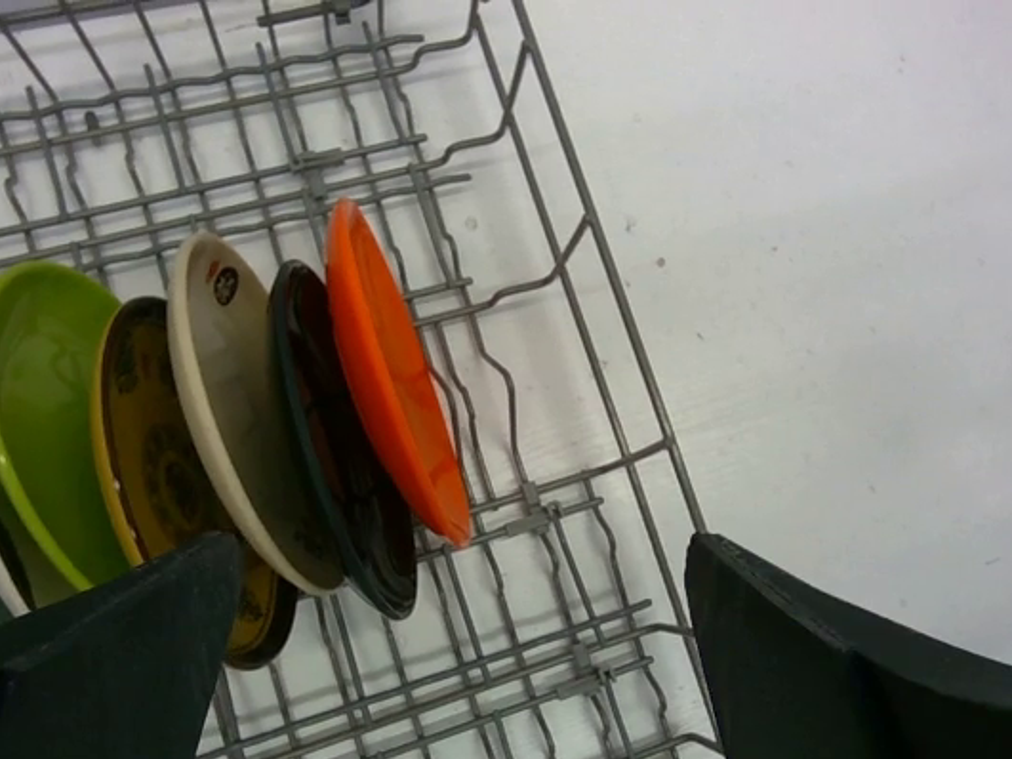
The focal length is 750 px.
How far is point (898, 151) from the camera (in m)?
0.45
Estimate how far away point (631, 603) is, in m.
0.38
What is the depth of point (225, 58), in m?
0.39
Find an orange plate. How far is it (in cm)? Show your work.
Location: (393, 401)
Edges: (333, 209), (442, 536)
Size in pixels = sqrt((442 - 333)^2 + (536 - 209)^2) = 345 px
True size: about 12.3 cm
Distance = focal length * true size / size in pixels = 750 * 12.3 / 345 = 26.7 cm
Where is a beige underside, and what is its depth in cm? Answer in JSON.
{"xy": [237, 401], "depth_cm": 26.5}
